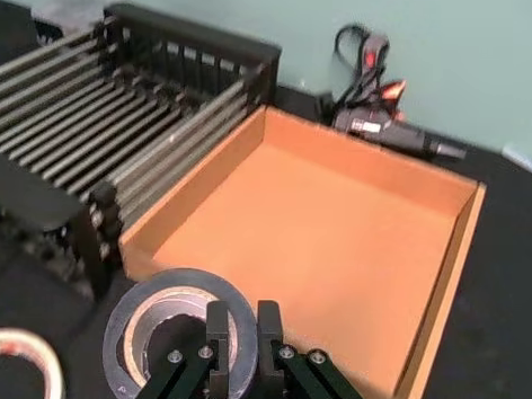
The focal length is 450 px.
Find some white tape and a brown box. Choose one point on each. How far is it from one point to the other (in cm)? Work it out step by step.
White tape: pixel (12, 342), depth ≈ 27.6 cm
Brown box: pixel (326, 223), depth ≈ 36.6 cm
Gap in the image plane ≈ 22.6 cm
Depth gap = 36.6 - 27.6 = 9.0 cm
Distance = √(gap in the image plane² + depth gap²) = √(22.6² + 9.0²) = 24.3 cm
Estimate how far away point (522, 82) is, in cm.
39.5
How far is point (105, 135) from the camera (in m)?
0.43
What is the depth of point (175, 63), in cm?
48.9
